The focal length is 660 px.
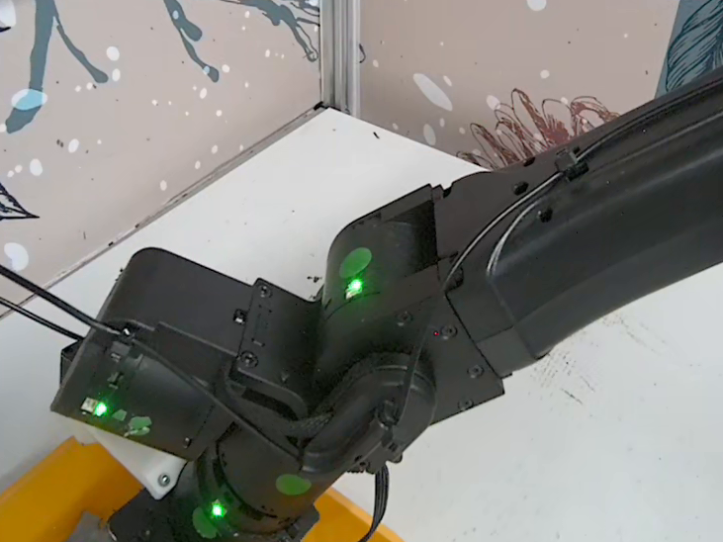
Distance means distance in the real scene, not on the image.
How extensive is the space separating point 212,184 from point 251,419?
528 mm

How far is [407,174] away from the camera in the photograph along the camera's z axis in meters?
0.788

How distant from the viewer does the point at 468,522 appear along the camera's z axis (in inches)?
18.98

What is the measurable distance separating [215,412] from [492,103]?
628 mm

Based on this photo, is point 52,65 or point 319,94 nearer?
point 52,65

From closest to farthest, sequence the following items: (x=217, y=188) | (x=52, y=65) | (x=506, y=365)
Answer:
(x=506, y=365), (x=52, y=65), (x=217, y=188)

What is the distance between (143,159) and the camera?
729mm

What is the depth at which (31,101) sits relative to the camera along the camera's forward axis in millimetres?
604

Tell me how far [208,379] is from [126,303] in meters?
0.041

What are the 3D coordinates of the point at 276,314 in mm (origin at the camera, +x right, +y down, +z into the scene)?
(-34, 15, 294)

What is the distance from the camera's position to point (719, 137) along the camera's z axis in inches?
7.89

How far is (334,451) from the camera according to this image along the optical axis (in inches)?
10.48

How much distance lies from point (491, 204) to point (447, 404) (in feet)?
0.241

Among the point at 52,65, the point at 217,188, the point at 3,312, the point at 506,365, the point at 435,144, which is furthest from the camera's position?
the point at 435,144

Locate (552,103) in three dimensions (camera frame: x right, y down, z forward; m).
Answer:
(0.230, -0.189, 0.759)

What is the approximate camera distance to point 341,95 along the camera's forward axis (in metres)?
0.939

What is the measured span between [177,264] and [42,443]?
313 millimetres

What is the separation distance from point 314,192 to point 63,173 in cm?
24.6

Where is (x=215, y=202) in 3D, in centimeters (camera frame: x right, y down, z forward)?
(-15.3, -7.5, 74.6)

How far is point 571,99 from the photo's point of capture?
2.426 ft

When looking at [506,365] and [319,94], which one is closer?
[506,365]

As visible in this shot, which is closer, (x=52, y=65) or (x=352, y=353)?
(x=352, y=353)

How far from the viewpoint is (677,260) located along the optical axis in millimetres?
219
